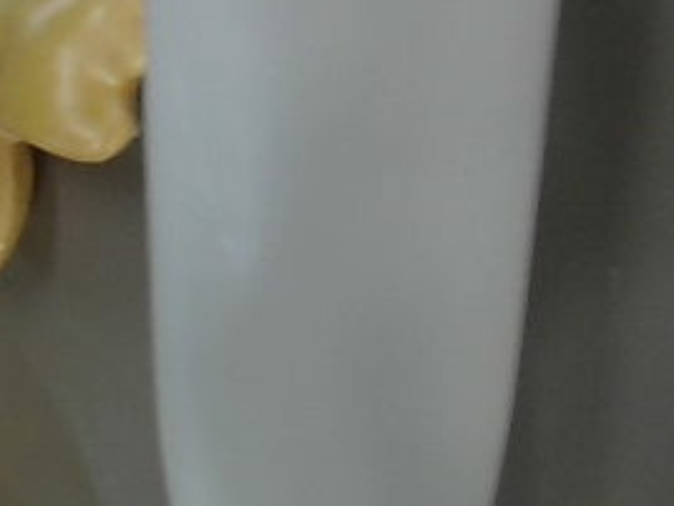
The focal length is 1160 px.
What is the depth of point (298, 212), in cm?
12.2
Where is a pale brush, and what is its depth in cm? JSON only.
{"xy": [363, 247], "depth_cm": 12.2}
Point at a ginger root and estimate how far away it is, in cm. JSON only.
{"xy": [21, 109], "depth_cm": 24.7}
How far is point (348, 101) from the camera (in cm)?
11.9
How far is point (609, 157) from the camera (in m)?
0.205
